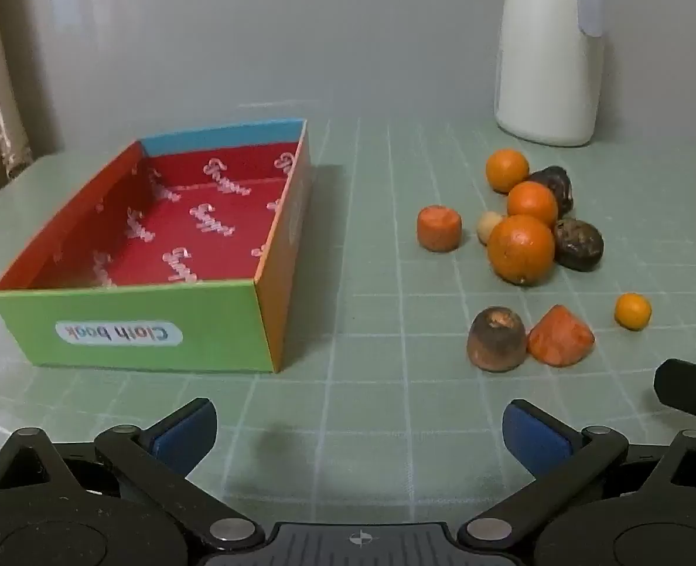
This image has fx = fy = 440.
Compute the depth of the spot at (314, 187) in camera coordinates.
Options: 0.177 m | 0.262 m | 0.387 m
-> 0.387 m
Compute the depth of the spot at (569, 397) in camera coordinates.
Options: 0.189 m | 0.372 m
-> 0.189 m
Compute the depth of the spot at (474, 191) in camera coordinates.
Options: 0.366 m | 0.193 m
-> 0.366 m
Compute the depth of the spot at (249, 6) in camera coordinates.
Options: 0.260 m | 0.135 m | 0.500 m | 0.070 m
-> 0.500 m
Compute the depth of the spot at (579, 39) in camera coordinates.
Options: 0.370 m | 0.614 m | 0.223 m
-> 0.370 m
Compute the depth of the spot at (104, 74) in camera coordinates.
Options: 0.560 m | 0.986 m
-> 0.560 m
